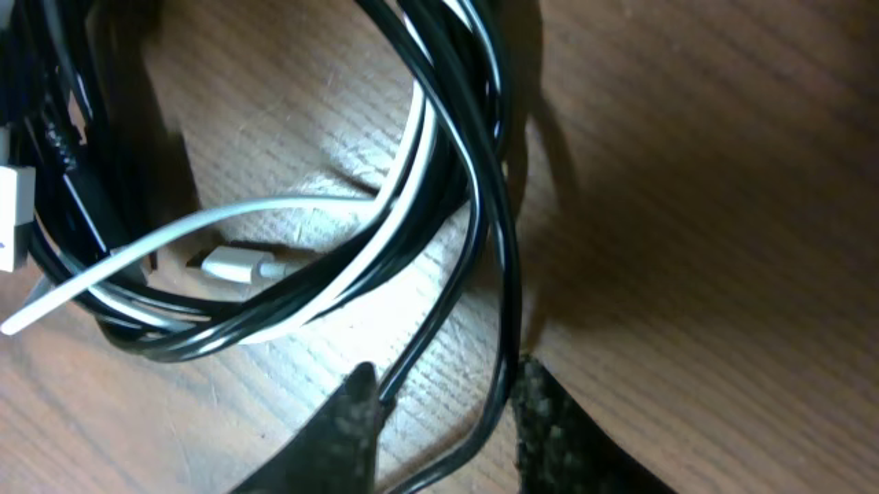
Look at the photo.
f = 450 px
1. The gripper should point straight at the wood grain. How far must it move in each in-plane direction (centimetres)?
right: 5.4 cm and up: 4.4 cm
2. Along the approach direction, how far must the gripper still advance to reach the wood grain (centimetres)?
1.7 cm
